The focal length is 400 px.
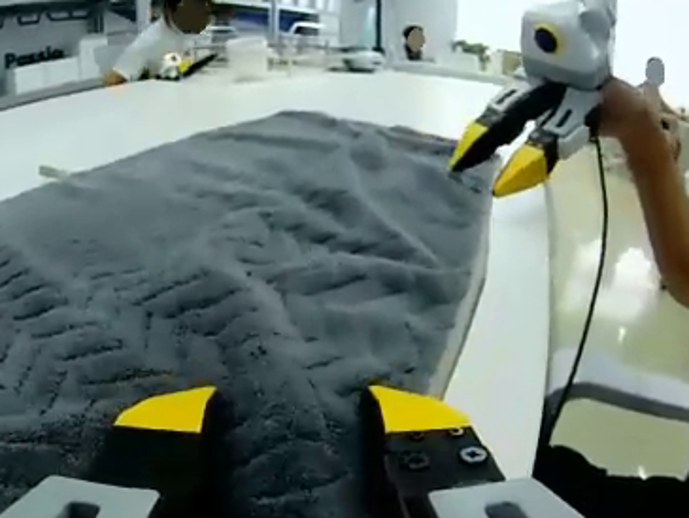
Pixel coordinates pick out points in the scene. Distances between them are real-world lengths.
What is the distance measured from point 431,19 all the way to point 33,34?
5.403 metres

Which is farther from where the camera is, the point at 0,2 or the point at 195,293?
the point at 0,2

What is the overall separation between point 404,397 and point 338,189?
195 mm

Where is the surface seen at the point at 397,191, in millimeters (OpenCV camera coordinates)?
(39, -48, 291)

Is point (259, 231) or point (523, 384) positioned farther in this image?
point (259, 231)

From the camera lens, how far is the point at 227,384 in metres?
0.125

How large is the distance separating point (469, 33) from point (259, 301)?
6.279m

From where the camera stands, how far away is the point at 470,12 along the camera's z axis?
497.2 centimetres

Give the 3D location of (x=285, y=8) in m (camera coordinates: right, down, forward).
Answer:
(-0.532, -2.527, 3.472)

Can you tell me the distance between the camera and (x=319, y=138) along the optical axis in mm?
400

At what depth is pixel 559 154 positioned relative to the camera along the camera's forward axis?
0.887ft

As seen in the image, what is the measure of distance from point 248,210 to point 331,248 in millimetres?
65

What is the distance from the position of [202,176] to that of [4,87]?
2.525m

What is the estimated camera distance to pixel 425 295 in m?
0.182

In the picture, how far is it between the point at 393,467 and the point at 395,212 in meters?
0.196

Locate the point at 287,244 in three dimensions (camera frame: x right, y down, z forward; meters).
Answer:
(-0.030, -0.007, 0.210)

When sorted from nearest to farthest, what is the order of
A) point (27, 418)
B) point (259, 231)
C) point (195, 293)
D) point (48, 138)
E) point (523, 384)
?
1. point (27, 418)
2. point (523, 384)
3. point (195, 293)
4. point (259, 231)
5. point (48, 138)

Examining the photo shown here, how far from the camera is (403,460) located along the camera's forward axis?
3.24 inches

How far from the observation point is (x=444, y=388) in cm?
14.0

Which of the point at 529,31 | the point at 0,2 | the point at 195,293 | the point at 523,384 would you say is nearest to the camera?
the point at 523,384

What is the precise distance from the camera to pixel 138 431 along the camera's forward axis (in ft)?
0.267

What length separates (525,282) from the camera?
20.7cm

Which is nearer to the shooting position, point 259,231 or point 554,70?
point 259,231
